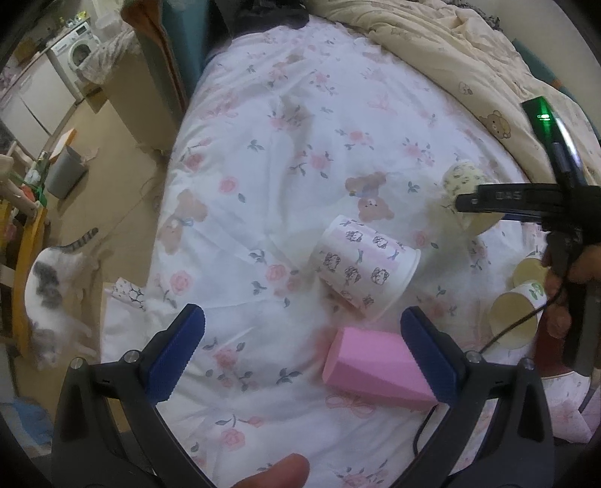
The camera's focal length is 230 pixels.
Which one's nearer, the spot at pixel <188, 290> or the spot at pixel <402, 302>? -> The spot at pixel <188, 290>, by the look of it.
How far is the plain pink cup from where the picture was taken? -> Roughly 13.6 cm from the viewpoint.
Point to the bedsheet. -> <286, 131>
